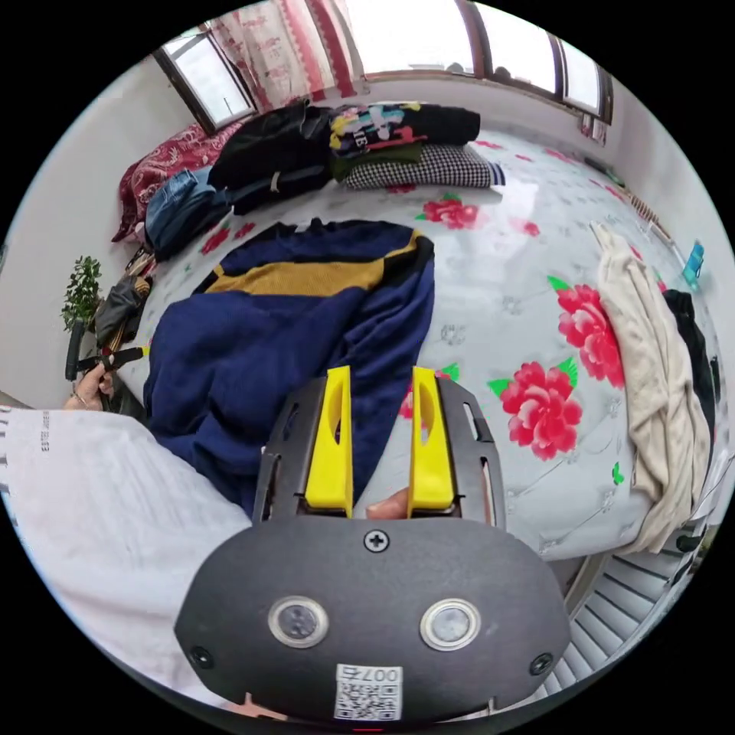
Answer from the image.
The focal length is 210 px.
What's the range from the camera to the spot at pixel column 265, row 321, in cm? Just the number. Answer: 30.7
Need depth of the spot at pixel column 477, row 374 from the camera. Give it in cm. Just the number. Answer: 23.4
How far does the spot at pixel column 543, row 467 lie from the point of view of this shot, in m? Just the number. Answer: 0.182
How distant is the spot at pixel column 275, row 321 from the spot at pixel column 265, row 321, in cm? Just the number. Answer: 1.9
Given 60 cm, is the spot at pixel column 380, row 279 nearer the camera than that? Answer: yes
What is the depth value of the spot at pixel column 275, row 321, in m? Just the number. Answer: 0.305
